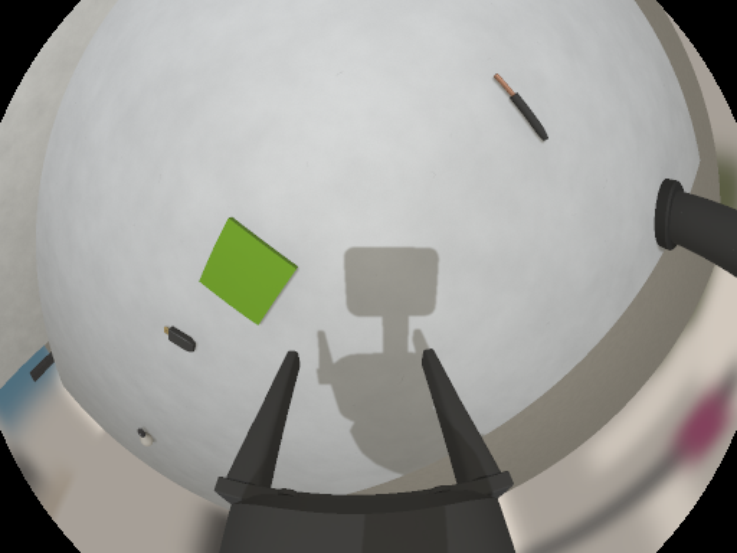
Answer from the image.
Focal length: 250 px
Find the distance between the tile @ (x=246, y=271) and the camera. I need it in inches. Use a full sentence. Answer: The camera sees the tile @ (x=246, y=271) at a depth of 6.0 inches.
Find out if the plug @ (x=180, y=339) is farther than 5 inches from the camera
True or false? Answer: true
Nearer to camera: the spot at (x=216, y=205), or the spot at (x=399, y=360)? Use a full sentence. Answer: The spot at (x=216, y=205) and the spot at (x=399, y=360) differ in depth, and the closer of them is the spot at (x=216, y=205).
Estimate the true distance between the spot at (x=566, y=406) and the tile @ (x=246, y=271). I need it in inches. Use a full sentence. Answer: The direct distance between the spot at (x=566, y=406) and the tile @ (x=246, y=271) works out to 101.2 inches.
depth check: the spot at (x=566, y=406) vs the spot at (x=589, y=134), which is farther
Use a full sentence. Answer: Out of the spot at (x=566, y=406) and the spot at (x=589, y=134), the one further from the camera is the spot at (x=566, y=406).
